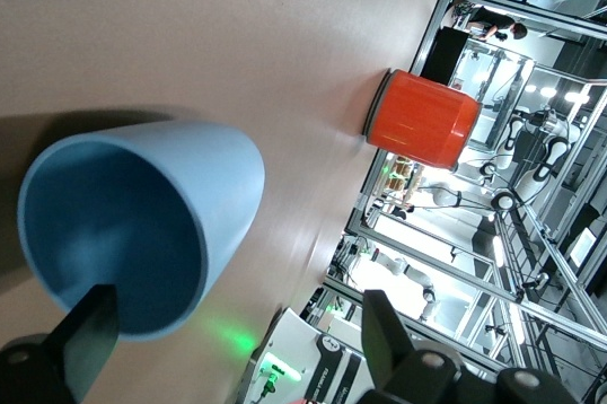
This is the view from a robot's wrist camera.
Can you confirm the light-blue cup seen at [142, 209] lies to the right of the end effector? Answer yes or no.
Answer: No
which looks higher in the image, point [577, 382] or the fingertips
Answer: The fingertips
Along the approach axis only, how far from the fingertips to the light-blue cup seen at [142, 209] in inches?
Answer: 2.0 inches
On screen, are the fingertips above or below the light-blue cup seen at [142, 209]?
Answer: Below
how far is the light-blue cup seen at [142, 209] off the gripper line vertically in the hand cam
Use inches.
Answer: Up by 1.1 inches
